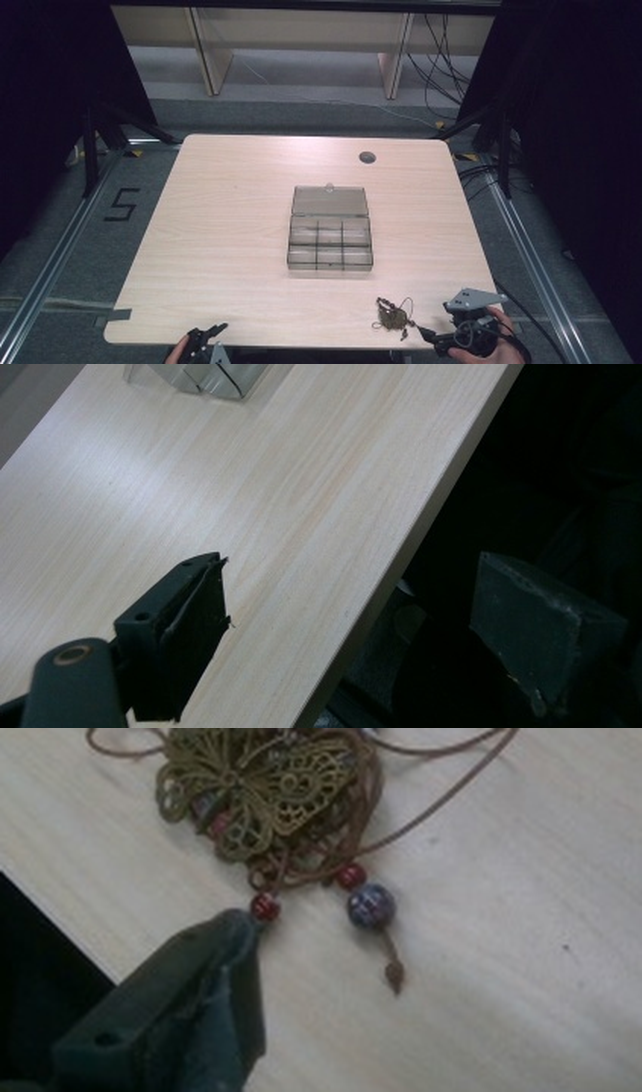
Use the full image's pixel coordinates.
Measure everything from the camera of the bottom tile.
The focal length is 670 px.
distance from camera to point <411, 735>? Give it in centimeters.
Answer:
It's roughly 15.1 cm from the lens.
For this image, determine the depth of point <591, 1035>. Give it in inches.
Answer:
It's 4.8 in away.
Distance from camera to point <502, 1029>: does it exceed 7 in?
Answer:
No
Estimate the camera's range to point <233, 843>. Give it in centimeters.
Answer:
Point <233, 843> sits about 14.1 cm away.
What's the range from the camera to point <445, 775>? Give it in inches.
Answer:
Maybe 5.8 in.
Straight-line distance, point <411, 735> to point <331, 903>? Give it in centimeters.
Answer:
Estimated: 4.4 cm.
